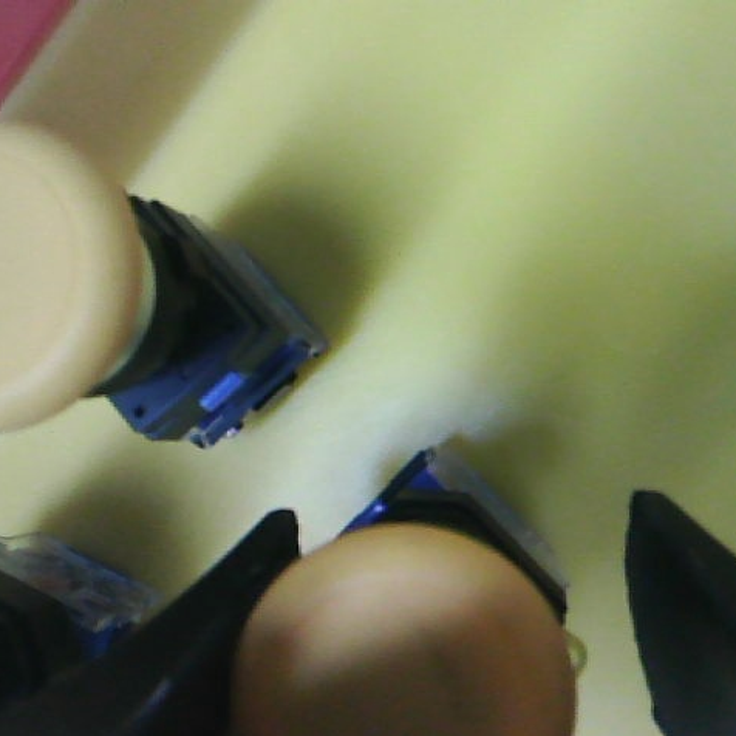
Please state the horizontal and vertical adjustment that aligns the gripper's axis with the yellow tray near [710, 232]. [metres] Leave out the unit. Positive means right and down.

(0.049, -0.039)

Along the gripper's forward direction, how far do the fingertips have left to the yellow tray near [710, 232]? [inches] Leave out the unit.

2.3

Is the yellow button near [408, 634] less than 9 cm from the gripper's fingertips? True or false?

true

